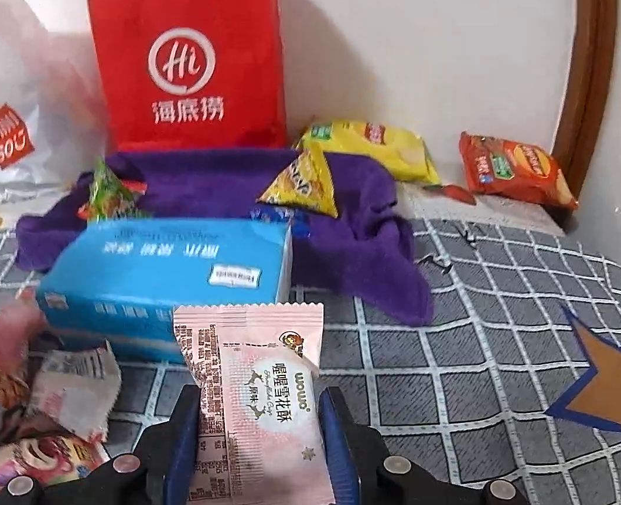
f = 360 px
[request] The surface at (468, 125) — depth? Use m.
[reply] 0.508 metres
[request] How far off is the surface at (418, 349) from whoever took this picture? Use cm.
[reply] 22.5 centimetres
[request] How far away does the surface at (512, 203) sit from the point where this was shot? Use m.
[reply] 0.451 metres
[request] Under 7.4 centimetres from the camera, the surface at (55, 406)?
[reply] nope
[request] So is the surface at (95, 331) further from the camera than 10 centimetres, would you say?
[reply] yep
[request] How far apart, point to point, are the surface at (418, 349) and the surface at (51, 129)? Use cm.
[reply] 49.2 centimetres
